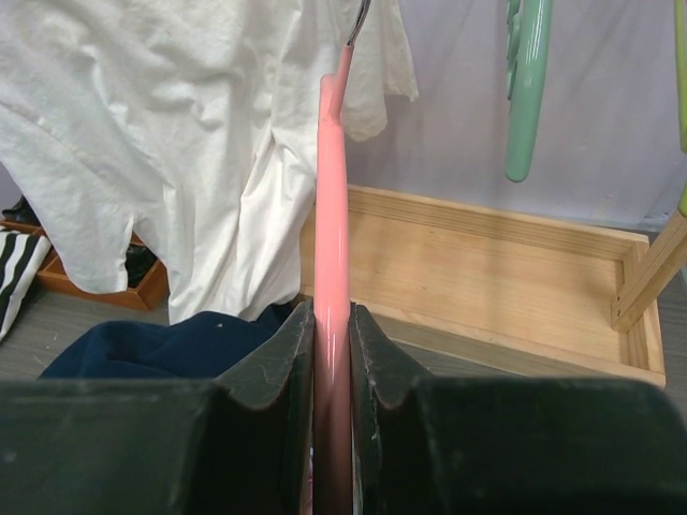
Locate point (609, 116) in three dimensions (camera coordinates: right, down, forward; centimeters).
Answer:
(37.3, -20.0, 57.3)

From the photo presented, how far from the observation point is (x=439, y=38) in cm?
55.6

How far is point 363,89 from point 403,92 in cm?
6.1

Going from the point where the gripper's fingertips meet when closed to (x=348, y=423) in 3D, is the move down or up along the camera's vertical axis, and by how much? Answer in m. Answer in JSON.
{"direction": "down", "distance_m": 0.024}

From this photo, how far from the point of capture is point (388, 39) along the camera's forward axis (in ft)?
1.674

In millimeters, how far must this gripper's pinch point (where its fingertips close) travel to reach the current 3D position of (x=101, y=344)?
262

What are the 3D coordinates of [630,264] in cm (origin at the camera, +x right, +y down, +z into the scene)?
(40.2, 0.3, 57.3)

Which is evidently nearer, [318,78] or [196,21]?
[196,21]

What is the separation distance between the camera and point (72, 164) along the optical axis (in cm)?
38.9

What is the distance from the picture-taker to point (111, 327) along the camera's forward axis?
1.135 ft

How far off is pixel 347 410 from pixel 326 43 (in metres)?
0.445

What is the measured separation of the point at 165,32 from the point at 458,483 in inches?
17.12

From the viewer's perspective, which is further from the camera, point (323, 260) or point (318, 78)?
point (318, 78)

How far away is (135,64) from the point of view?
374mm

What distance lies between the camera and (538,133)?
0.615 meters

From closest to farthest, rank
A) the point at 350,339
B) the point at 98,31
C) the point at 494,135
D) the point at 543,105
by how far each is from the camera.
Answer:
the point at 350,339
the point at 98,31
the point at 543,105
the point at 494,135

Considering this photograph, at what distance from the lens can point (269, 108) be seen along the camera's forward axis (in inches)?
18.45

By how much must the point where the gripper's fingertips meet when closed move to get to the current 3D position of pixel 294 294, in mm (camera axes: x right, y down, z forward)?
(-52, 23, 383)

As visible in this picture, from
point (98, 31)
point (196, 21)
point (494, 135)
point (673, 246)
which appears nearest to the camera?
point (98, 31)

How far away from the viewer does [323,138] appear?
16.7cm

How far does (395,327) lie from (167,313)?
1.093ft

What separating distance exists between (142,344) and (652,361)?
515mm

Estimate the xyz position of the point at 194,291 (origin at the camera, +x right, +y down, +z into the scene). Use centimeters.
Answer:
(-16.3, 3.3, 47.9)

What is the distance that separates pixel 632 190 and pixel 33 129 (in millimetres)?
772

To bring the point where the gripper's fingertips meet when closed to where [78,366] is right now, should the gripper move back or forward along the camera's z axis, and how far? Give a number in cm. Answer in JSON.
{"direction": "forward", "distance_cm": 18.0}

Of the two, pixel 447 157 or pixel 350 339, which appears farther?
pixel 447 157

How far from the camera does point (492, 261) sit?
2.059 ft
